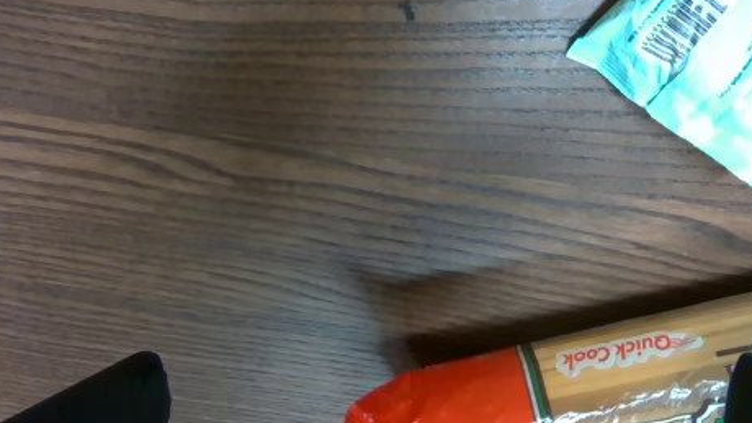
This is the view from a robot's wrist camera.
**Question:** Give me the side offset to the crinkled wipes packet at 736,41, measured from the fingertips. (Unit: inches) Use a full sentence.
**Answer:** The side-to-side move that centers the gripper on the crinkled wipes packet at 736,41 is 3.5 in to the right.

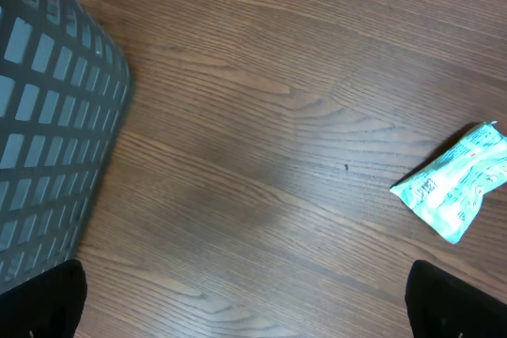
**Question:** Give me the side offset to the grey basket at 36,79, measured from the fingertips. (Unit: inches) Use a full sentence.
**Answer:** The side-to-side move that centers the gripper on the grey basket at 36,79 is 5.8 in to the left.

